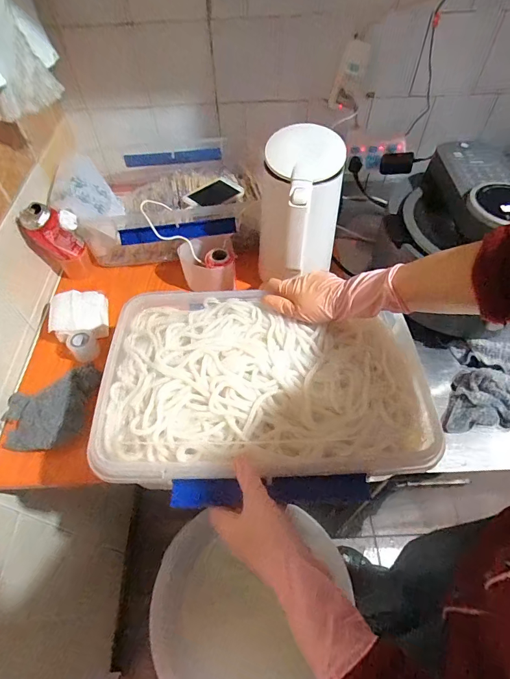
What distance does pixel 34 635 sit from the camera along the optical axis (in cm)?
90.4

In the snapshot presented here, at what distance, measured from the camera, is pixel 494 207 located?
583mm

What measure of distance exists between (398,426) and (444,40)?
0.953m

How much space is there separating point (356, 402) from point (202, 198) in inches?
23.39

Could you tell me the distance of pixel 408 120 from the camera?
3.113 ft

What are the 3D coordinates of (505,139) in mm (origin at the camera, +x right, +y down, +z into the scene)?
(699, -559, 1019)

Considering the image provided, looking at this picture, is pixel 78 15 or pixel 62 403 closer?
pixel 62 403

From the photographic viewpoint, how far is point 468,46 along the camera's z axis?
911mm

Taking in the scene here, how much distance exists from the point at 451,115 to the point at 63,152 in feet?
3.198

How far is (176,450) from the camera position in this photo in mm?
434

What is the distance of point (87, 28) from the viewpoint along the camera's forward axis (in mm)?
735

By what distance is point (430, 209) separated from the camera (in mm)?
685

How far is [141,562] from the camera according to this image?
1.146m

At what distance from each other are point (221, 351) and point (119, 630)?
1.036 m

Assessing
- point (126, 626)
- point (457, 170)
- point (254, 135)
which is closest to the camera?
point (457, 170)

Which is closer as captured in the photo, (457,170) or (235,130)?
(457,170)

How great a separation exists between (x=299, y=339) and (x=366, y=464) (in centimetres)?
18.8

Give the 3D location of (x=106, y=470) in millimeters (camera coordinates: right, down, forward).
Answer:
(-168, 149, 415)

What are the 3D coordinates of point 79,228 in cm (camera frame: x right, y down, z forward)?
(-34.8, -22.0, 72.3)

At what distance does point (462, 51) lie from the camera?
0.924 m

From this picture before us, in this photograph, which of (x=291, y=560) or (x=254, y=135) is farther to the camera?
(x=254, y=135)

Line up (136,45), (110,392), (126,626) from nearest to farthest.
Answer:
(110,392) → (136,45) → (126,626)

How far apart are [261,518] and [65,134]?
94.6cm
